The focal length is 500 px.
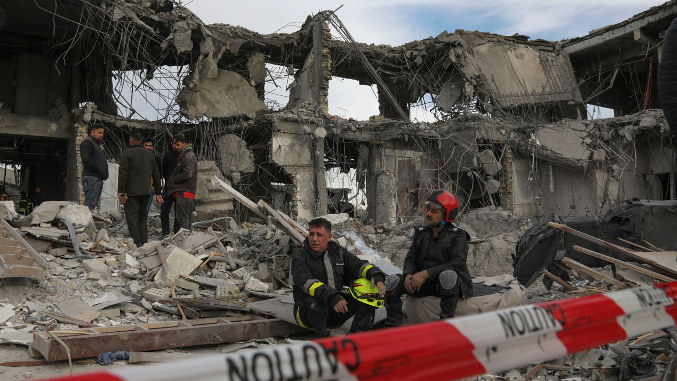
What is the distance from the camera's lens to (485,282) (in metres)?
5.05

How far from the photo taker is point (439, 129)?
1412cm

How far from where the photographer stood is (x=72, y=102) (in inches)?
571

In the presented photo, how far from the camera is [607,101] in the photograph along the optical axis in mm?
19109

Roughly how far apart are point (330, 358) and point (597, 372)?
9.85 feet

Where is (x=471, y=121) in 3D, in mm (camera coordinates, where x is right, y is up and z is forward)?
(3715, 1913, 14016)

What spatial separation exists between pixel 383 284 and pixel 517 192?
11.6m

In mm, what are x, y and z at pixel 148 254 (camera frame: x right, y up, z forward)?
(-2571, -862, 6785)

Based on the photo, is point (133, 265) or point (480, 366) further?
point (133, 265)

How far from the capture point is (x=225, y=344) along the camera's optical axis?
4.48 metres

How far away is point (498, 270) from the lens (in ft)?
28.3

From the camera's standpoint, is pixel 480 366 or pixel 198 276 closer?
pixel 480 366

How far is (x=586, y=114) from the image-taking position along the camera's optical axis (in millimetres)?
17828

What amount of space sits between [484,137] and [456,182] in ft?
4.88

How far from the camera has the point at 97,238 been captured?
750 cm

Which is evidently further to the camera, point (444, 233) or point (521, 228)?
point (521, 228)

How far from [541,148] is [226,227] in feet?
31.7

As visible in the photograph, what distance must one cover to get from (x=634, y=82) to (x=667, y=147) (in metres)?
4.82

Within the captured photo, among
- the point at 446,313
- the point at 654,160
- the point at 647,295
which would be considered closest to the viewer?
the point at 647,295

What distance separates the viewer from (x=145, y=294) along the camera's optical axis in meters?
5.66

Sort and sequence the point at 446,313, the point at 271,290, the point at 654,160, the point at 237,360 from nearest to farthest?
the point at 237,360, the point at 446,313, the point at 271,290, the point at 654,160

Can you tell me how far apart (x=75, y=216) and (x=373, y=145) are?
8.61 meters

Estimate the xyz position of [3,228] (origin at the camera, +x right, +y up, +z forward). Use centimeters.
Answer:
(-424, -48, 636)
